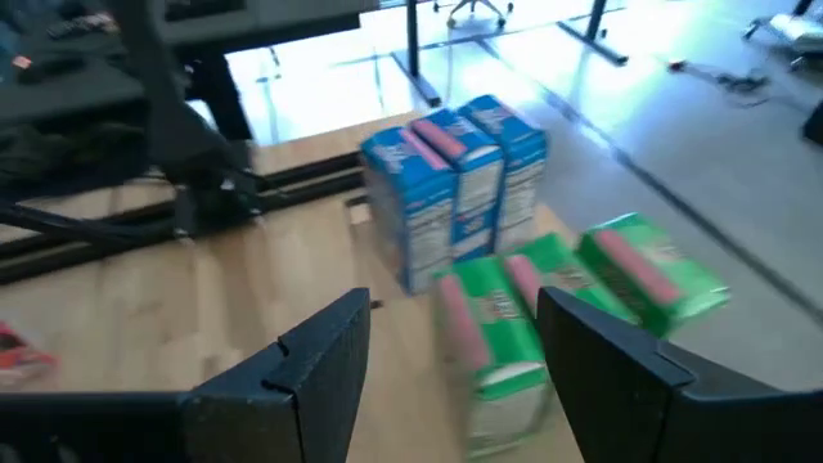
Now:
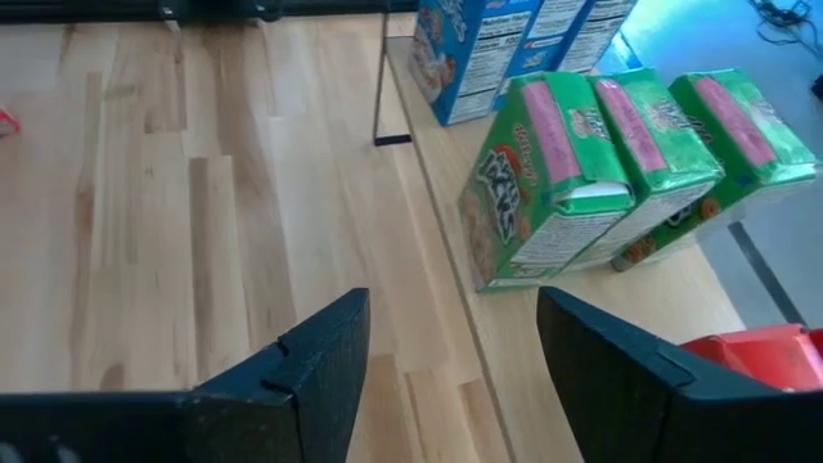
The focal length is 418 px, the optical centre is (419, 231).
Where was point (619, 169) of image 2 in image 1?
[527, 345]
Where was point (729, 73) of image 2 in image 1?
[627, 220]
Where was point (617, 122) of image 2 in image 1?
[526, 297]
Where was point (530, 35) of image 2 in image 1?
[460, 210]
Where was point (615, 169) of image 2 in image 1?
[522, 347]
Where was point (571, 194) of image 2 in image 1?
[486, 381]
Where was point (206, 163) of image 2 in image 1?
[217, 361]
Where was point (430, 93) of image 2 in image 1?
[392, 270]
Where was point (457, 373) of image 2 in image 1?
out of view
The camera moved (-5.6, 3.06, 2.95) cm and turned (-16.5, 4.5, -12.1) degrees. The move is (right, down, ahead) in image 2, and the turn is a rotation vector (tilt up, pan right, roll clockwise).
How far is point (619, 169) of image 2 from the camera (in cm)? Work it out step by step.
Same point in image 1: (527, 345)
Lens distortion: small
Without the rotation = (527, 345) rotated by (16.5, -4.5, 12.1) degrees = (477, 237)
Disparity in x = 477 - 619 = -142 px
Pixels from centre = 477 - 419 = 58 px
Depth = (focal length · move right - pixels from centre · move ahead) / disparity = (418 · (-5.6) - 58 · 2.95) / (-142) = (-2340.8 - 171.1) / (-142) = -2511.9 / (-142) = 17.7 cm
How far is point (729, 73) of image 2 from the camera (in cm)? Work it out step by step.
Same point in image 1: (627, 220)
Lens distortion: small
Without the rotation = (627, 220) rotated by (16.5, -4.5, 12.1) degrees = (604, 140)
Disparity in x = 604 - 729 = -125 px
Pixels from centre = 604 - 419 = 185 px
Depth = (focal length · move right - pixels from centre · move ahead) / disparity = (418 · (-5.6) - 185 · 2.95) / (-125) = (-2340.8 - 545.75) / (-125) = -2886.55 / (-125) = 23.1 cm
